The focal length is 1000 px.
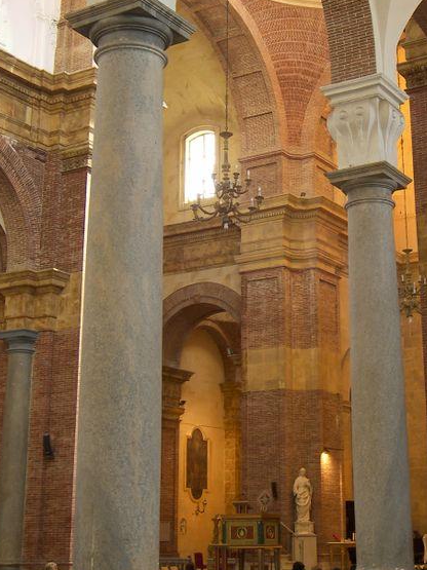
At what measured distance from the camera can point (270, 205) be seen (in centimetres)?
2270

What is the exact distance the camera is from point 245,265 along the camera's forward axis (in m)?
23.0

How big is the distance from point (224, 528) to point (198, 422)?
9.28 meters

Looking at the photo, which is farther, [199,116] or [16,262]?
[199,116]

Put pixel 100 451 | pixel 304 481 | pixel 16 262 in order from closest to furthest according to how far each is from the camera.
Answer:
1. pixel 100 451
2. pixel 16 262
3. pixel 304 481

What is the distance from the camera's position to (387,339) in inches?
379

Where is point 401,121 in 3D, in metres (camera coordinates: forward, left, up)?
(10.40, -2.00, 1.73)

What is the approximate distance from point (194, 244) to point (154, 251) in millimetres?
18347

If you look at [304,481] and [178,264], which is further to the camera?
[178,264]

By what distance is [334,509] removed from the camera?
2176 centimetres

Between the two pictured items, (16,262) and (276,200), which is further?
(276,200)

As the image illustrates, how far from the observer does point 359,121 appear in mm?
10262

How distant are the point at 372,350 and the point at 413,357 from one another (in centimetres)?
1549

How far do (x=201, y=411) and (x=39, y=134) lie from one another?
518 inches

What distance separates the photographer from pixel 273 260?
2253 cm

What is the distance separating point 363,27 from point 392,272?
269 cm

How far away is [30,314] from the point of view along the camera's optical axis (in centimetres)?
1726

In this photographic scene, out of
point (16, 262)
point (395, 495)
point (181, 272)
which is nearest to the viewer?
point (395, 495)

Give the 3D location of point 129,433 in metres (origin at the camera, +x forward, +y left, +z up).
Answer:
(6.23, 0.51, -0.90)

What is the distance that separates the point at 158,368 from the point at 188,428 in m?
21.9

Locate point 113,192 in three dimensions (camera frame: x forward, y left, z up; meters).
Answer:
(6.59, 0.66, 0.61)

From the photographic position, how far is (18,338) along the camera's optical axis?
17.1m

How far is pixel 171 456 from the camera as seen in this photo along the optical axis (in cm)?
2599
